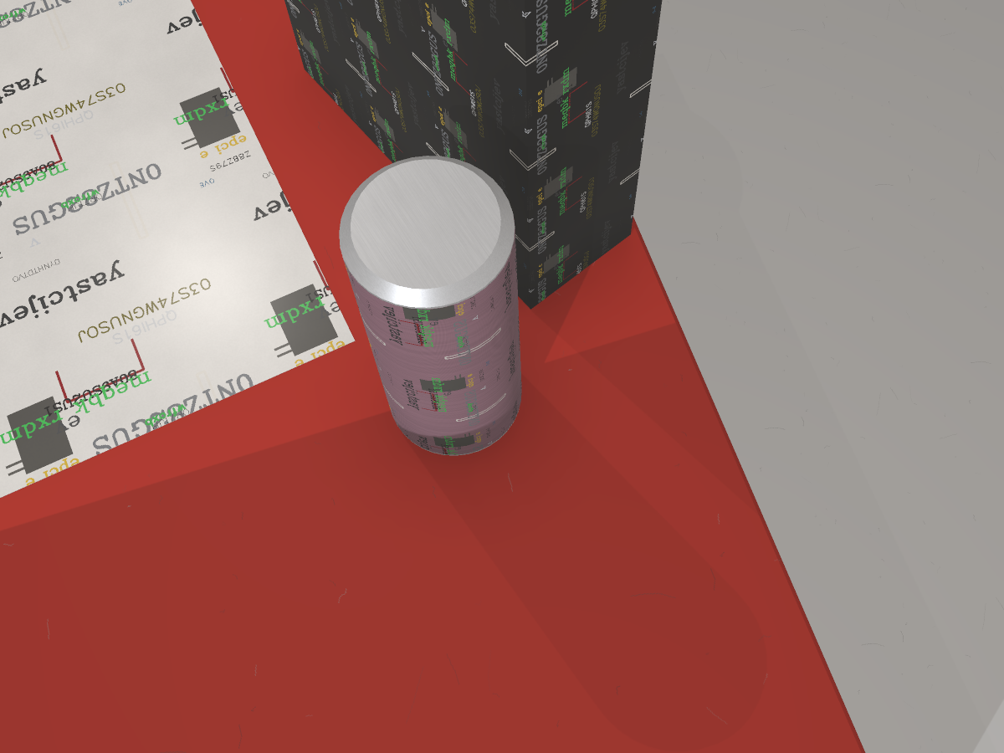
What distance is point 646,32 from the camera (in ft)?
1.230

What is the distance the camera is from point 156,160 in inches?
20.50

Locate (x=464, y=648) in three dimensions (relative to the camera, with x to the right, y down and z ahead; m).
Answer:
(-0.014, 0.100, 0.429)

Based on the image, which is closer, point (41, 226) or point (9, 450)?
point (9, 450)

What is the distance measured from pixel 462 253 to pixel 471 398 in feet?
0.257

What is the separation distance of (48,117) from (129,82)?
0.129 feet

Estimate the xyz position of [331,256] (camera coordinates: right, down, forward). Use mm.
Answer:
(-73, -51, 498)

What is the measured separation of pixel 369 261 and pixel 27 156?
0.260m

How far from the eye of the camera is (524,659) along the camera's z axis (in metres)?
0.427

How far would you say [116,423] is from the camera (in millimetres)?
470

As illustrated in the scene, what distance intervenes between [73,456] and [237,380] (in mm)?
71

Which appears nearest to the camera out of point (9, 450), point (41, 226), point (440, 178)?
point (440, 178)

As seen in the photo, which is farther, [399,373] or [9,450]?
[9,450]

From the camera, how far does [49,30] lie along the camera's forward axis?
55.3 centimetres

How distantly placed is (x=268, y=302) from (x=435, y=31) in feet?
0.512

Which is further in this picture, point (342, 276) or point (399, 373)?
point (342, 276)

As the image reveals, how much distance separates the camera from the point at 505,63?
0.352 meters

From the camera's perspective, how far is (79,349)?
0.484m

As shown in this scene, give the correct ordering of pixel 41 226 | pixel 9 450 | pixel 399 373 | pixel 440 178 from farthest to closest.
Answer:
1. pixel 41 226
2. pixel 9 450
3. pixel 399 373
4. pixel 440 178

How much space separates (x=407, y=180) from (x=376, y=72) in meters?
0.121

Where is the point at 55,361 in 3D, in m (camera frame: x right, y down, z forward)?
(-0.184, -0.006, 0.482)

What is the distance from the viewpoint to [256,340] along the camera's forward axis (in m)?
0.483

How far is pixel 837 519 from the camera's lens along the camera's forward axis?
1331mm
